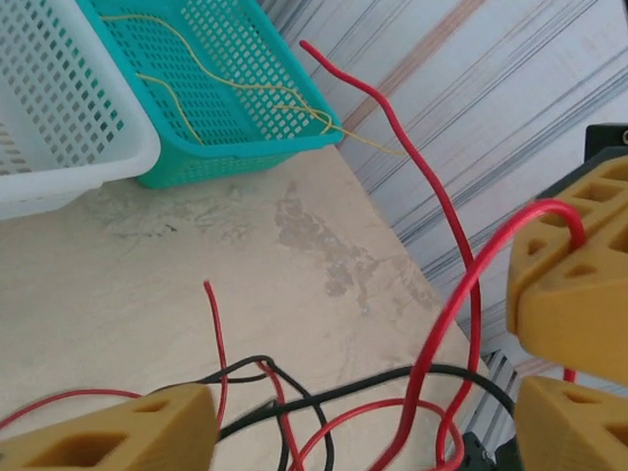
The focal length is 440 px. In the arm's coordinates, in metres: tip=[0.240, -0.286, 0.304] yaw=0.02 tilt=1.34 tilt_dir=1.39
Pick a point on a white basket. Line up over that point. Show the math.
White basket: at (76, 131)
Going straight down, the gripper lands: below the picture
Error right in the picture ≈ -0.117 m
Error up in the picture ≈ 0.273 m
Picture right, in the arm's axes = (cos(yaw), sin(yaw)) = (cos(0.02), sin(0.02)) = (1.000, 0.020)
Picture up, in the arm's axes = (-sin(yaw), cos(yaw)) = (-0.020, 1.000)
Move = error right · picture right + error up · picture up = -0.117 · (1.000, 0.020) + 0.273 · (-0.020, 1.000) = (-0.122, 0.271) m
Goal = tip + move = (0.240, -0.286) + (-0.122, 0.271) = (0.118, -0.015) m
Length of the move = √((-0.122)² + 0.271²) = 0.297 m
Lined up before moving (within 0.02 m)? 0.297 ≥ 0.02, so no
